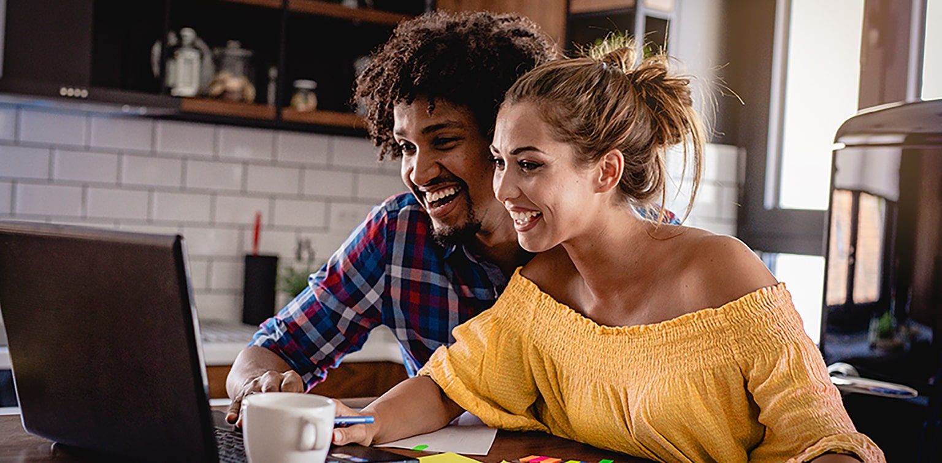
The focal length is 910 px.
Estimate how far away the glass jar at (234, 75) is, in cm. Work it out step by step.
Edges: (232, 40), (232, 101)
Physical size ≈ 19.9 cm
Apparent size = 101 - 40 = 61 px
Distance from the camera = focal length * physical size / apparent size = 910 * 19.9 / 61 = 296.9 cm
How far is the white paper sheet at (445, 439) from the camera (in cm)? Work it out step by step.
Edges: (376, 445), (488, 453)
Physical size ≈ 15.1 cm
Apparent size = sqrt((488 - 376)^2 + (453 - 445)^2) = 112 px
Distance from the camera = focal length * physical size / apparent size = 910 * 15.1 / 112 = 122.7 cm
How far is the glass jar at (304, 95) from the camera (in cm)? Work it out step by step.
Edges: (304, 79), (304, 112)
Physical size ≈ 11.1 cm
Apparent size = 112 - 79 = 33 px
Distance from the camera = focal length * physical size / apparent size = 910 * 11.1 / 33 = 306.1 cm
